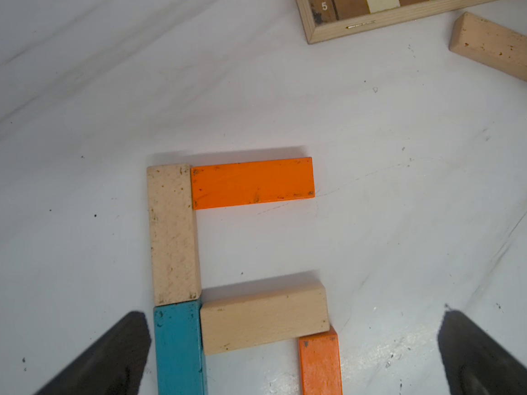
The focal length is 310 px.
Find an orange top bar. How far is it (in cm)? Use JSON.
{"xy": [240, 183], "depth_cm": 22.3}
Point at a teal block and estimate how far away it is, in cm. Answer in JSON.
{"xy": [183, 394], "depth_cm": 20.3}
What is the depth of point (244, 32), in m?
0.249
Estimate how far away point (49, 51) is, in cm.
22.7
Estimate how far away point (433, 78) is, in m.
0.268
